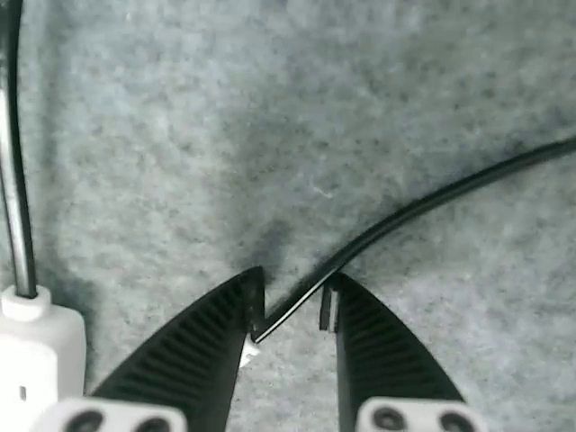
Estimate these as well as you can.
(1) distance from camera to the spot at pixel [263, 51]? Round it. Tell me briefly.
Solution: It's 4 inches away.
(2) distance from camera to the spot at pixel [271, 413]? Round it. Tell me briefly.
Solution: It's 6 inches away.
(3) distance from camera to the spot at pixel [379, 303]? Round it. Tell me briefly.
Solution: It's 4 inches away.
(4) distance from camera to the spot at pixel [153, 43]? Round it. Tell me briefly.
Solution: It's 4 inches away.
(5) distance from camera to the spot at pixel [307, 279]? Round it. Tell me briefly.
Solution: It's 5 inches away.
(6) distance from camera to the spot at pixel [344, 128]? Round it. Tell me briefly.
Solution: It's 4 inches away.
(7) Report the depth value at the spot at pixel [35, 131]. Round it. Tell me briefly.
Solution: Roughly 4 inches.
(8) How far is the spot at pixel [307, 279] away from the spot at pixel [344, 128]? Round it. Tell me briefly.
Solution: About 2 inches.
